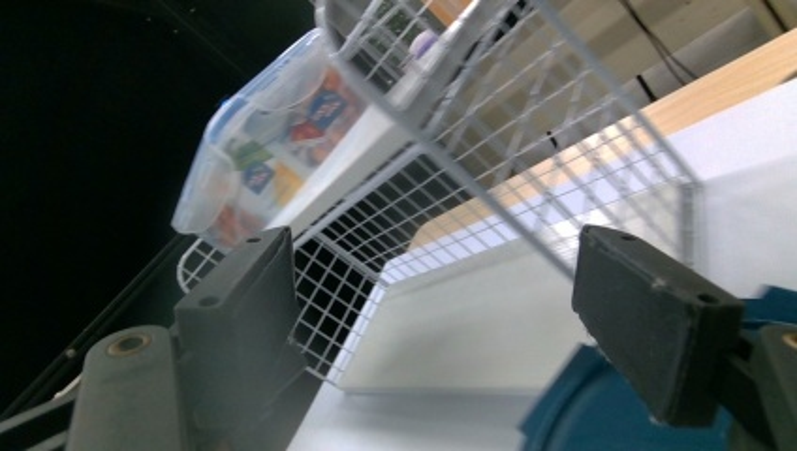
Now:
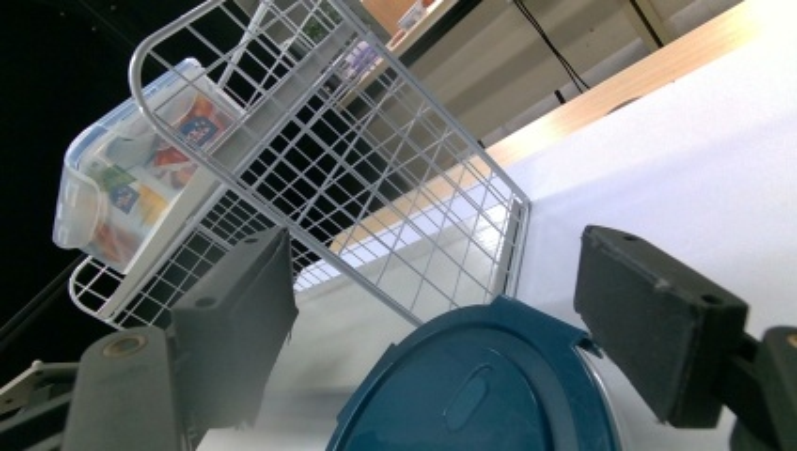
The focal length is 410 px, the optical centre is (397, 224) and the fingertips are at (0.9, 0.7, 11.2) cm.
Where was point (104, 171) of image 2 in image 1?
[240, 148]
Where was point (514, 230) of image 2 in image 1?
[684, 213]
